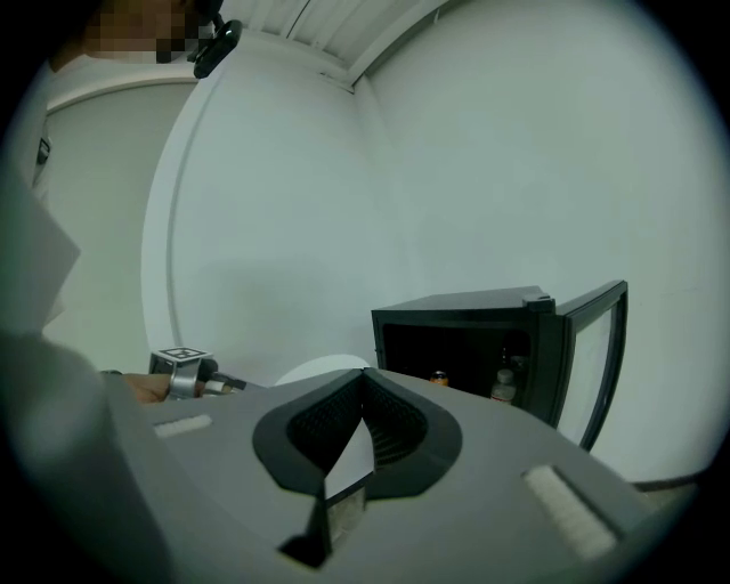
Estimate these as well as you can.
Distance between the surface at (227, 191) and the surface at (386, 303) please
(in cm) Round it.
85 cm.

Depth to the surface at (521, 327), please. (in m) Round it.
0.20 m.

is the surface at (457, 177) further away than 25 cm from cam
Yep.

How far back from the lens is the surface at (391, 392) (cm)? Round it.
8 cm.

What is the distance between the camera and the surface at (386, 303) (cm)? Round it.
88 cm.

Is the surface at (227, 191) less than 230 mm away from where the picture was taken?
Nope.

